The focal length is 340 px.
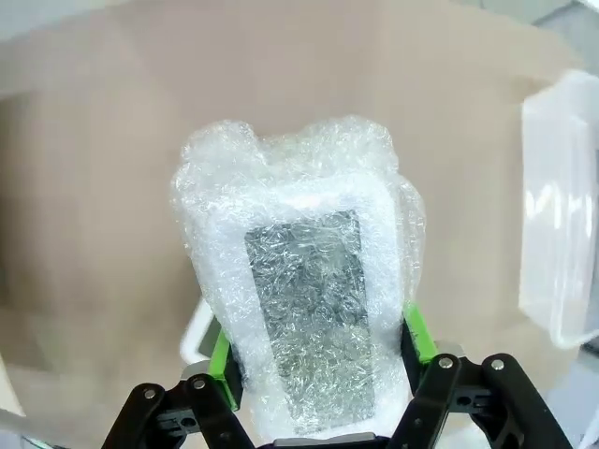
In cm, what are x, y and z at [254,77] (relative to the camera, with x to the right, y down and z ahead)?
(-4.6, -15.7, 32.6)

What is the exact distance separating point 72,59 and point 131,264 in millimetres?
255

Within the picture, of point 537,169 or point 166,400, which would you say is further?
point 537,169

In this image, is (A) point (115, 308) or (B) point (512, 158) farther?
(B) point (512, 158)

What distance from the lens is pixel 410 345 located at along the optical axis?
0.12 metres

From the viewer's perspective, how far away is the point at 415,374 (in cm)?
10.9

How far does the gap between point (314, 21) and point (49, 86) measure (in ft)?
1.05

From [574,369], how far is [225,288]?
66.4 centimetres

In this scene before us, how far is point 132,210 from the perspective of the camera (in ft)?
1.08

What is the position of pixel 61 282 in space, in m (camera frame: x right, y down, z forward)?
(-0.281, 0.064, 0.329)

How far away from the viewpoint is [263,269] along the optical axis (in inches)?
4.35

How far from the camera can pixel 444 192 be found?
36.1cm

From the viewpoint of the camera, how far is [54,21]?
0.939ft

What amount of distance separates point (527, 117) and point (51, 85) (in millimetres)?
594

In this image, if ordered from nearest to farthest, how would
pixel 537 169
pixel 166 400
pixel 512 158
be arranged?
pixel 166 400 < pixel 537 169 < pixel 512 158

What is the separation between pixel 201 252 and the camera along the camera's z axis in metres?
0.11

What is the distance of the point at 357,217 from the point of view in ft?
0.36

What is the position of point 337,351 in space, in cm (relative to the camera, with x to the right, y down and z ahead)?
(1.5, 4.8, 12.5)

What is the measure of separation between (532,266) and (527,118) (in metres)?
0.19

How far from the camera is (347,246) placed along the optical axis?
11.1 cm

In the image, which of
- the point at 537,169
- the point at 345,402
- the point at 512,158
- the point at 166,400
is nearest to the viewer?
the point at 166,400

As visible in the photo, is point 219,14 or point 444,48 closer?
point 219,14

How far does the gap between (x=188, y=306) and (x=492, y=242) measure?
37.0cm
